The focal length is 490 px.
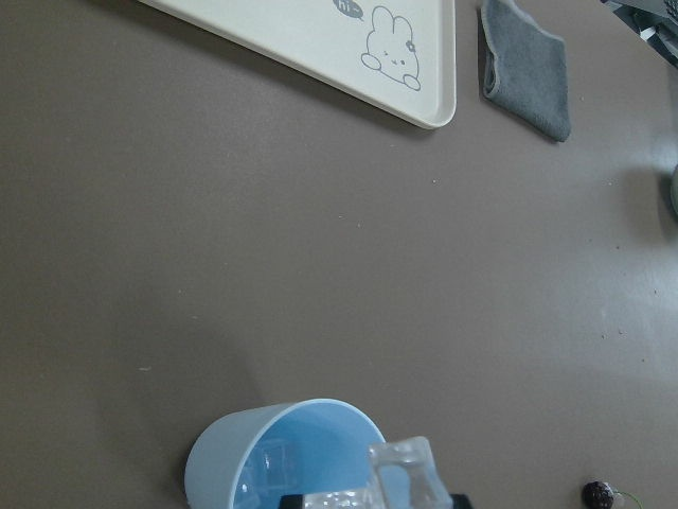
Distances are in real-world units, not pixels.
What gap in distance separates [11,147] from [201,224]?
94mm

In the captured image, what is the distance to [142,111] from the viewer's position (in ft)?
0.88

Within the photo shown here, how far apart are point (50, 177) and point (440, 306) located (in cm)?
26.0

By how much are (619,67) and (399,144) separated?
433 mm

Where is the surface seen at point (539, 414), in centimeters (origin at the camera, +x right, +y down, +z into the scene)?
(16.5, 12.9, 40.6)

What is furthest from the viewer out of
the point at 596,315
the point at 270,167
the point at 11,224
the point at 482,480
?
the point at 596,315

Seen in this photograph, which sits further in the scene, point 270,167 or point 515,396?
point 515,396

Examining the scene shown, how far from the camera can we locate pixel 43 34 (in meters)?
0.25

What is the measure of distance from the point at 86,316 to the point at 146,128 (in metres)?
0.10

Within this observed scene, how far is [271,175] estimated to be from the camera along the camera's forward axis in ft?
1.00

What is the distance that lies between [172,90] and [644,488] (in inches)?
21.22

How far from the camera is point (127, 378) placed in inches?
9.33

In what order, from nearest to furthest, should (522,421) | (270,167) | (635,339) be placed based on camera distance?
1. (270,167)
2. (522,421)
3. (635,339)

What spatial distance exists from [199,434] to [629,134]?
0.61m

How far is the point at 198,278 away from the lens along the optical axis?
10.49 inches

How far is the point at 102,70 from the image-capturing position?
25.9cm

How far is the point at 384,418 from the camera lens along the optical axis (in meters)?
0.32

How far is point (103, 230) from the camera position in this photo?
0.24 metres

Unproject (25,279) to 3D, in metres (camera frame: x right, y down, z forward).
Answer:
(-0.141, 0.010, 0.221)

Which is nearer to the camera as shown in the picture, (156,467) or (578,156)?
(156,467)

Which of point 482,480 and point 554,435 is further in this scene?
point 554,435

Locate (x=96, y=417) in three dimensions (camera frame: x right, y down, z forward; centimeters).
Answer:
(-11.2, 7.4, 22.7)

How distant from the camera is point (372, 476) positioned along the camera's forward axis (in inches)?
6.36
